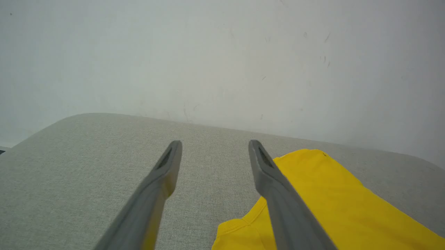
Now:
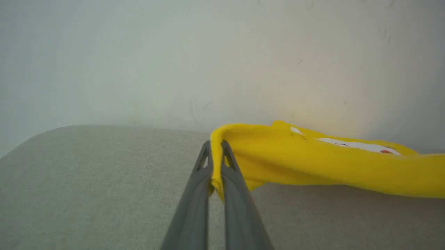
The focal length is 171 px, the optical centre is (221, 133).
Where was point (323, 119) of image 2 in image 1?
[284, 120]
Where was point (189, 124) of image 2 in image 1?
[180, 120]
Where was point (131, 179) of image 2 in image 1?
[136, 140]
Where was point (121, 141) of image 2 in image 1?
[129, 122]
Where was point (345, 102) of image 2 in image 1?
[299, 107]
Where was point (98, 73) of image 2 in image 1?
[112, 76]
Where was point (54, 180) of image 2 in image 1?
[85, 139]
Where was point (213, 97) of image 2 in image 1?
[199, 99]
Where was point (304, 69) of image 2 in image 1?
[266, 81]
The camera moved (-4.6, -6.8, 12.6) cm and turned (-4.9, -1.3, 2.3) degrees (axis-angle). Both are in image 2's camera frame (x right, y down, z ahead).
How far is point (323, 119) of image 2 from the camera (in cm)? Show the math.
Same point in image 1: (284, 120)
Lens distortion: small
With the camera's turn undone = (284, 120) rotated by (4.9, 1.3, -2.3) degrees = (288, 102)
Disparity in x = 288 - 323 = -35 px
Pixels from centre = 288 - 221 = 67 px
Depth = (focal length · move right - pixels from centre · move ahead) / disparity = (171 · (-4.6) - 67 · 12.6) / (-35) = (-786.6 - 844.2) / (-35) = -1630.8 / (-35) = 46.6 cm
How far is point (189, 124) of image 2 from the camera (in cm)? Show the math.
Same point in image 1: (180, 120)
Lens distortion: small
With the camera's turn undone = (180, 120) rotated by (4.9, 1.3, -2.3) degrees = (183, 107)
Disparity in y = 107 - 124 = -17 px
Pixels from centre = 107 - 133 = -26 px
Depth = (focal length · move down - pixels from centre · move ahead) / disparity = (171 · (-6.8) - (-26) · 12.6) / (-17) = (-1162.8 - (-327.6)) / (-17) = -835.2 / (-17) = 49.1 cm
